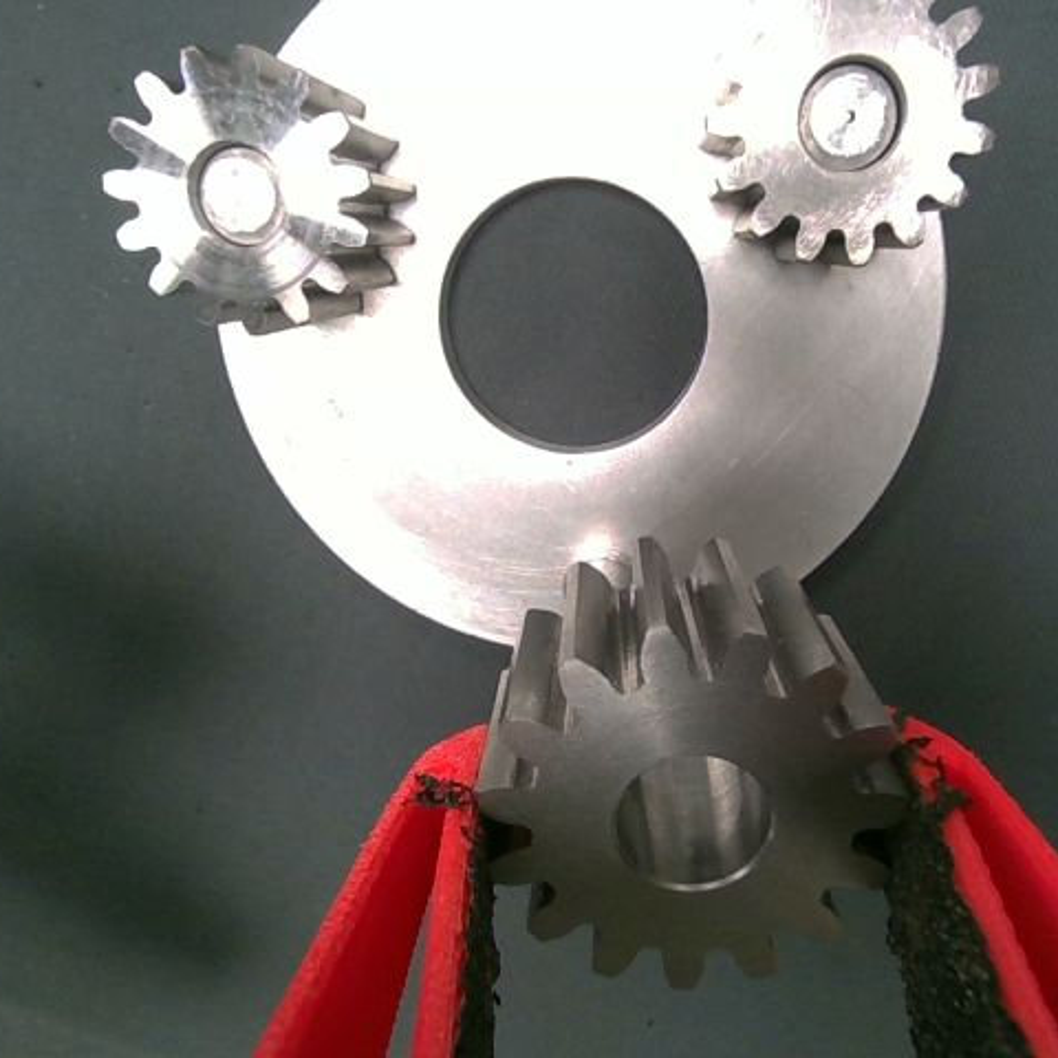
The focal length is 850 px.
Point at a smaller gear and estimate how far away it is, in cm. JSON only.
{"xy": [261, 192], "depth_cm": 12.8}
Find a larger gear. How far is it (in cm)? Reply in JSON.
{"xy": [677, 732], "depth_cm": 7.7}
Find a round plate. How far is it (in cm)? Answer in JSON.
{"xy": [461, 516], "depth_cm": 17.3}
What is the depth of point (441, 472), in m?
0.170
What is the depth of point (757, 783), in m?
0.084
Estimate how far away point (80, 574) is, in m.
0.188
